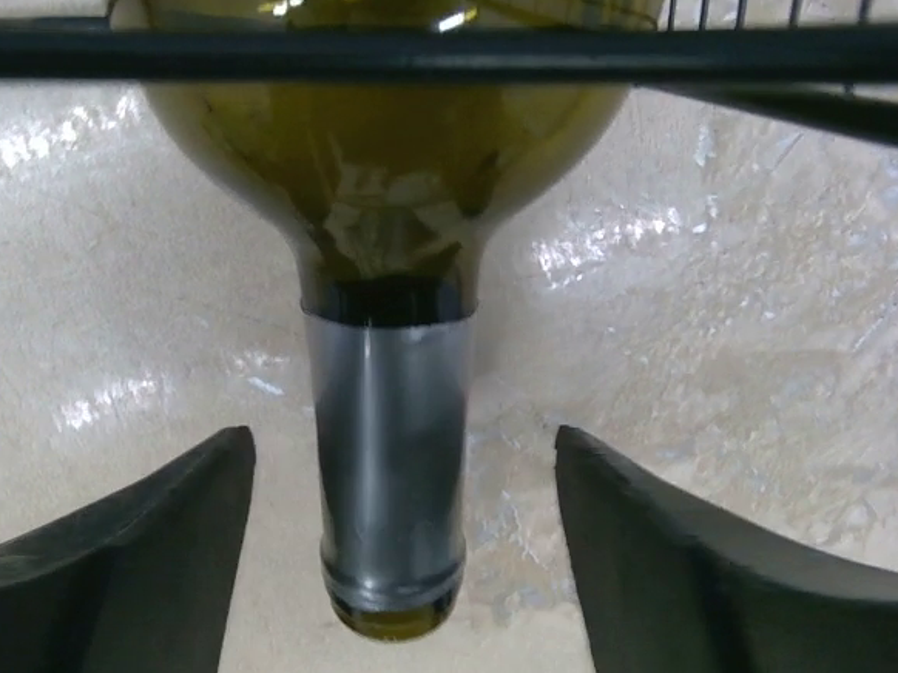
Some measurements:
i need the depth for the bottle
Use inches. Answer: 3.3 inches
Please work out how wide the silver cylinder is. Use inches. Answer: 1.0 inches
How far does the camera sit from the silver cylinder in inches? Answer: 4.1 inches
